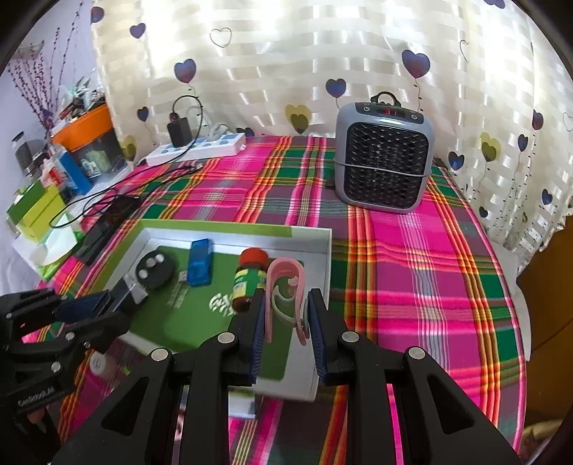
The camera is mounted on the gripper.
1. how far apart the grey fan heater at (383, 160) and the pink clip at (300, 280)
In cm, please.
Approximately 17.5 cm.
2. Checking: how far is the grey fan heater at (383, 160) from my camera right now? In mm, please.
Its depth is about 214 mm.
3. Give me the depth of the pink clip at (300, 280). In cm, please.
It's 12.0 cm away.
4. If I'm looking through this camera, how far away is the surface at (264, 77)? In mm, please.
The camera is 378 mm from the surface at (264, 77).
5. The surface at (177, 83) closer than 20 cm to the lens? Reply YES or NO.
NO
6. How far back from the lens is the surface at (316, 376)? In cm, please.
The depth is 14.0 cm.
